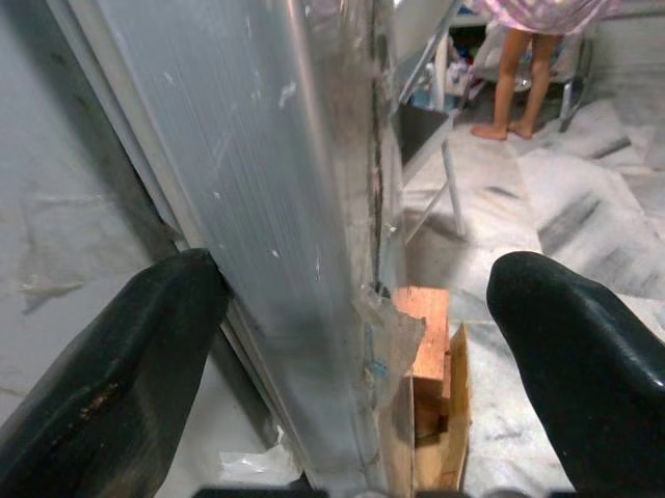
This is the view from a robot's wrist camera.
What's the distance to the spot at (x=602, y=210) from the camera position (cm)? 121.1
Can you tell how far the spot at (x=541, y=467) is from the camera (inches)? 29.9
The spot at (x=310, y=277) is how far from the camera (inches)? 3.4
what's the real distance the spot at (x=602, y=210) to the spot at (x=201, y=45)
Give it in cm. 139.7
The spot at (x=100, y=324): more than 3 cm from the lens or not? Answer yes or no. yes
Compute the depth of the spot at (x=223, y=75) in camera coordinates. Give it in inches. 2.5
